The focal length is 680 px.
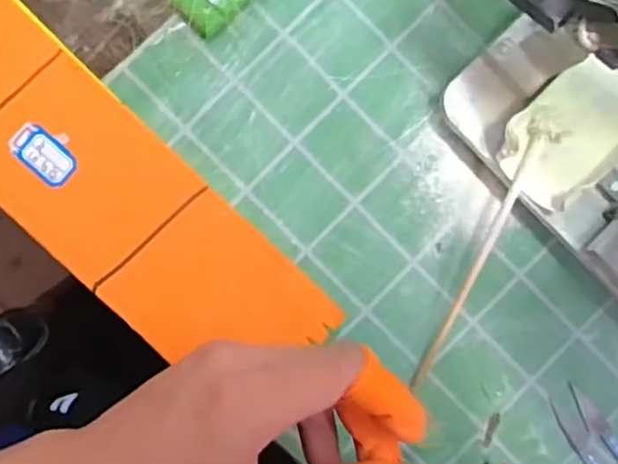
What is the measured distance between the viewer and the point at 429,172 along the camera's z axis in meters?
0.39

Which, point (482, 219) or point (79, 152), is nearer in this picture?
point (79, 152)

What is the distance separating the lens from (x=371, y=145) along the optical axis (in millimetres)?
391

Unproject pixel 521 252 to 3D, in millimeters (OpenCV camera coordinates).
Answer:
(120, 12, 401)

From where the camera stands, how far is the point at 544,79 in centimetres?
36.4

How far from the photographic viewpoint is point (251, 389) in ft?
0.80

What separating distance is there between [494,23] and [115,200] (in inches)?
9.16

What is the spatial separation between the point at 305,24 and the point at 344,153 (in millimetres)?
75

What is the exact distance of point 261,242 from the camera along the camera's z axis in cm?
35.8

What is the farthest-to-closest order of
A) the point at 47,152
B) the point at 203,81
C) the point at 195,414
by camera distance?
the point at 203,81 > the point at 47,152 > the point at 195,414

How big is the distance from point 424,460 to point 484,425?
1.56 inches

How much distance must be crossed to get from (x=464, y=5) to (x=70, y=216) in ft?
0.81

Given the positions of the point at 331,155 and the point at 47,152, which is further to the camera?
the point at 331,155

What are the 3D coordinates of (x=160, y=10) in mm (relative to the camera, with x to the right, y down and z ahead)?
(-82, -122, 371)

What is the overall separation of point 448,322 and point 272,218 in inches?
4.49

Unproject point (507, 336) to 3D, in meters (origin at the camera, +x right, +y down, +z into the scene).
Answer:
(0.112, 0.060, 0.400)

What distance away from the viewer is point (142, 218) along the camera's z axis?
1.134ft

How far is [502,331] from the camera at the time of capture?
0.40 m

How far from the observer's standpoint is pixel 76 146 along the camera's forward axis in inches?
13.46

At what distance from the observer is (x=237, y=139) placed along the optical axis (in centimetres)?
37.8

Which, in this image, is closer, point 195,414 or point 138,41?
point 195,414

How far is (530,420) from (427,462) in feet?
0.21

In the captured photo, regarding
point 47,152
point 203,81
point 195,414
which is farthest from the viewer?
point 203,81
